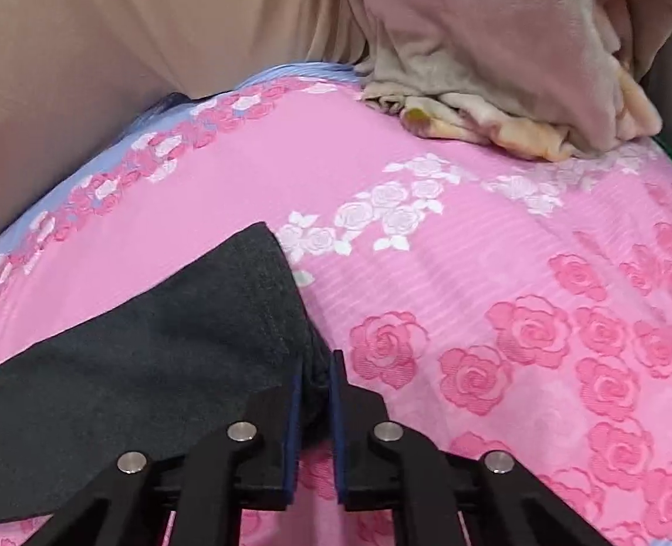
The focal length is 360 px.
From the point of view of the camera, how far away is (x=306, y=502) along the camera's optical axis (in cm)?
12.2

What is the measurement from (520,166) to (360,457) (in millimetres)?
322

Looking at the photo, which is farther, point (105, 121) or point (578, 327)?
point (105, 121)

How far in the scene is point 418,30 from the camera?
31.7cm

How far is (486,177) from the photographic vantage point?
289mm

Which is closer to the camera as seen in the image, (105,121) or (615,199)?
(615,199)

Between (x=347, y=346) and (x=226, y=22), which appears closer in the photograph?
(x=347, y=346)

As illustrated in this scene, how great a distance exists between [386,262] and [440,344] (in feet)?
0.187

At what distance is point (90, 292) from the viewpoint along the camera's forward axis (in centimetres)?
25.9

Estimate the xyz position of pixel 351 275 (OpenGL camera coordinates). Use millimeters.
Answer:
(8, -1, -194)

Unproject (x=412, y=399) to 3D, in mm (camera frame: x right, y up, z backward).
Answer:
(32, -52, -141)

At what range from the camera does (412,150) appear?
26.4 cm

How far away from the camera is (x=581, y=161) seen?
0.297 meters

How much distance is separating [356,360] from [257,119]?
0.983 feet

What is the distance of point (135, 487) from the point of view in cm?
5.4

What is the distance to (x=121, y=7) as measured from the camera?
310 mm

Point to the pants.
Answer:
(131,379)

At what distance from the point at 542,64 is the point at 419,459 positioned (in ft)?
1.097
